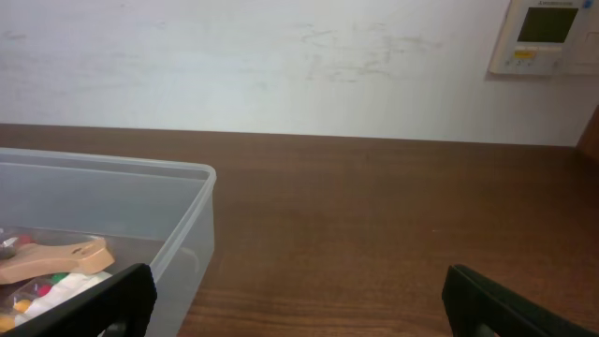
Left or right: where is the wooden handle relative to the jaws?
Left.

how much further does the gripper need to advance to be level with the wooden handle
11.5 cm.

